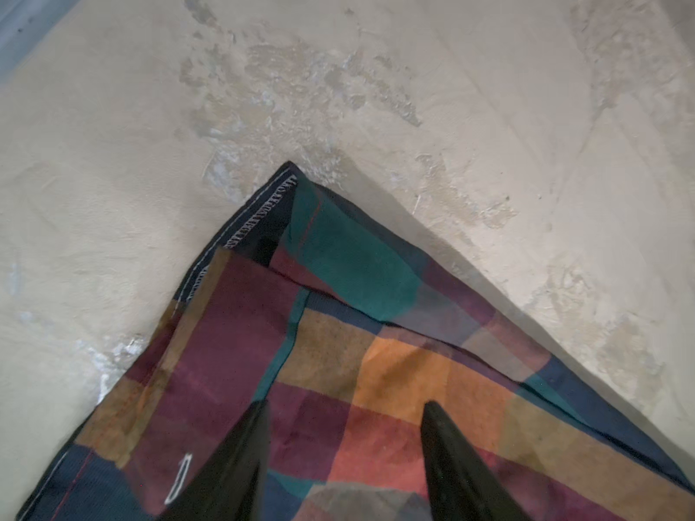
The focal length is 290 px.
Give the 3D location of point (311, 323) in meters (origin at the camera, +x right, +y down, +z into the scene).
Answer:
(-0.019, 0.030, 0.152)

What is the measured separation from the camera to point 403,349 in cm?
16.5

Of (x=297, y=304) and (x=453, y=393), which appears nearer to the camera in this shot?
(x=297, y=304)

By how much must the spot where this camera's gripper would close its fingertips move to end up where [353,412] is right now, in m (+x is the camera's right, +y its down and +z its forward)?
(0.005, 0.027, 0.062)

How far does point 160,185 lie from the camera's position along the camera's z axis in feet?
0.47

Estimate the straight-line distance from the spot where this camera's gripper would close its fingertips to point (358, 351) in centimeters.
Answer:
6.3

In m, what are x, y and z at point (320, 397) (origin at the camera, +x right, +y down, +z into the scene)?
(-0.014, 0.067, 0.154)

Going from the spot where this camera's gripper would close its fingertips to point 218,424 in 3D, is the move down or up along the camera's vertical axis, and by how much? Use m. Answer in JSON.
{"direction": "down", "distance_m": 0.025}

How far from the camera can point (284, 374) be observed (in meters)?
0.15

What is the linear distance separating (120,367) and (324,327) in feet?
0.33

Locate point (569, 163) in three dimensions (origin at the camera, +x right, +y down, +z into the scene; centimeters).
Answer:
(15.1, -6.2, 19.8)

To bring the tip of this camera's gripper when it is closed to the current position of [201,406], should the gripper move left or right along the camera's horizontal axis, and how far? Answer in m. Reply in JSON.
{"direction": "left", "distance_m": 0.068}

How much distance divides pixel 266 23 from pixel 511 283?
20.4cm

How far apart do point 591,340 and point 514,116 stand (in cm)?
15.6

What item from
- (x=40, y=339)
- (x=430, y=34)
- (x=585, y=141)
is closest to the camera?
(x=40, y=339)

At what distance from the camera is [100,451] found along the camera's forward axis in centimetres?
13.8

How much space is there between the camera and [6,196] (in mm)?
129

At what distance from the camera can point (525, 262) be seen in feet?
0.64

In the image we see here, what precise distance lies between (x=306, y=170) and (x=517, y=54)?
156 millimetres

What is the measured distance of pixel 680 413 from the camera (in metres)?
0.23

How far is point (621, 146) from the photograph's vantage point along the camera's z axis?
0.682 feet

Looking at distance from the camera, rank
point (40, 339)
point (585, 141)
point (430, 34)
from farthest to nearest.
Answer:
point (585, 141)
point (430, 34)
point (40, 339)

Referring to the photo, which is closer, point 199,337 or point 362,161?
point 199,337

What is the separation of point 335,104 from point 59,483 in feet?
0.72

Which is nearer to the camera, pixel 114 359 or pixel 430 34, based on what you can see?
pixel 114 359

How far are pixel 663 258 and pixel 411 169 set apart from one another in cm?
21.2

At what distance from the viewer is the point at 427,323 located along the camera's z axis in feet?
0.55
